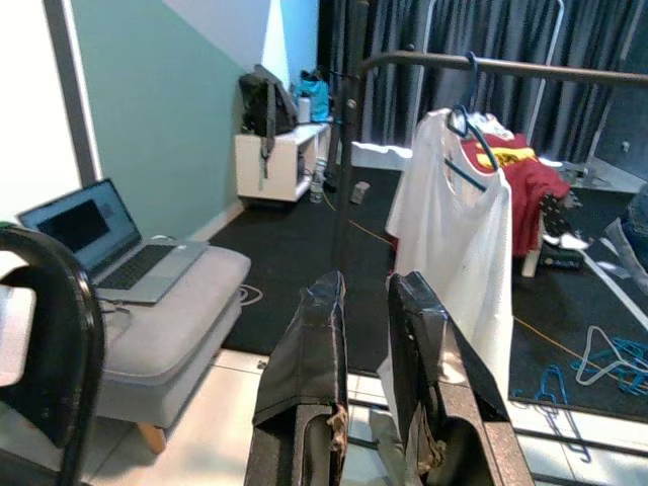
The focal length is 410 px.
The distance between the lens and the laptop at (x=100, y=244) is 1.086 meters.
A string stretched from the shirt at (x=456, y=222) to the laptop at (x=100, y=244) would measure 0.926 meters.
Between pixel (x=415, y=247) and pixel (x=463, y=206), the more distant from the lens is pixel (x=415, y=247).
